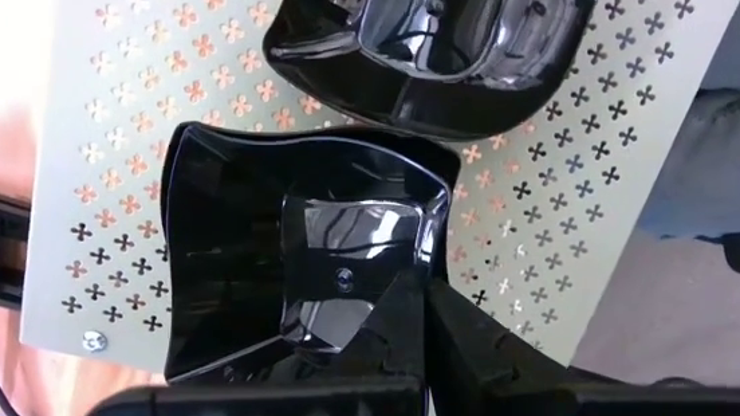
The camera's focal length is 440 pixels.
> Depth reading at the point at (87, 259)?
approximately 17.0 centimeters
> Estimate the distance between the camera and the point at (145, 400).
approximately 3.6 centimeters
> how far is the point at (23, 150) from the point at (111, 171) in real life
approximately 20.8 centimeters
